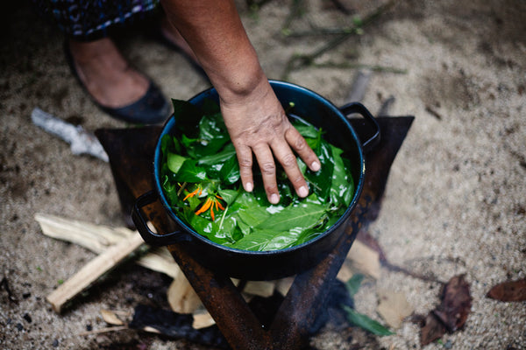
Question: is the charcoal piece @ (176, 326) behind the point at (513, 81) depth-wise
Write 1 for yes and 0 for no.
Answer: 0

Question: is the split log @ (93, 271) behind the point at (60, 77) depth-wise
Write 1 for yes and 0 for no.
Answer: 0

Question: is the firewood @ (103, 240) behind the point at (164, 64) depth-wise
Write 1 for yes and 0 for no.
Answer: 0

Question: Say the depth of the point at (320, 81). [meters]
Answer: 1.05 meters.

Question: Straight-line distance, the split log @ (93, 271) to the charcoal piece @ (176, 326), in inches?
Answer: 6 inches.

